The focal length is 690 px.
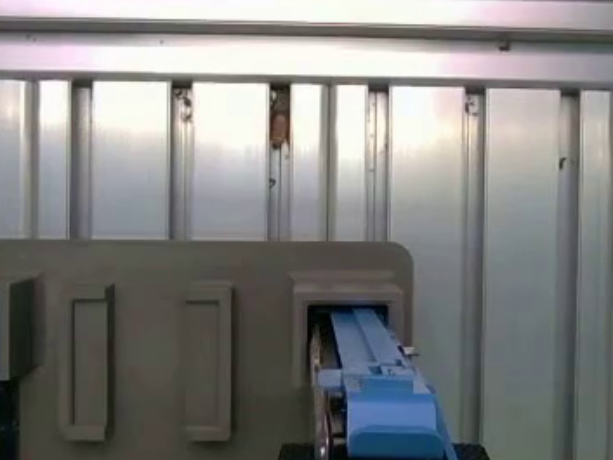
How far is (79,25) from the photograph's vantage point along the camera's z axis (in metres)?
0.278

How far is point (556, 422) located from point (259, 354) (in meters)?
0.128

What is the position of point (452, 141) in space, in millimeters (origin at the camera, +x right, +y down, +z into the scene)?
(60, -37, 281)

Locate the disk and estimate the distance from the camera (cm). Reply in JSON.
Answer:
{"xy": [382, 391], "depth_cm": 14.5}

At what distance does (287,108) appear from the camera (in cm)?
28.2

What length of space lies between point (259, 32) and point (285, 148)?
0.160 ft

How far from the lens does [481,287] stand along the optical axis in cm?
28.5

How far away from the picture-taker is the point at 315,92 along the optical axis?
0.919ft

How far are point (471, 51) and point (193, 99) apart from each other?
11.6cm

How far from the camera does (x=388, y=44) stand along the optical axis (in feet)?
0.918

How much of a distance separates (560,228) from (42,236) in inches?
8.34

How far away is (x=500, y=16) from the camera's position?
10.89 inches

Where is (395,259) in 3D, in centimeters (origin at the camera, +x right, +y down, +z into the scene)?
(3.6, 1.2, 27.6)

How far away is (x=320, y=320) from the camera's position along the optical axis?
0.239 m

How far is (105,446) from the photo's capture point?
0.276 meters
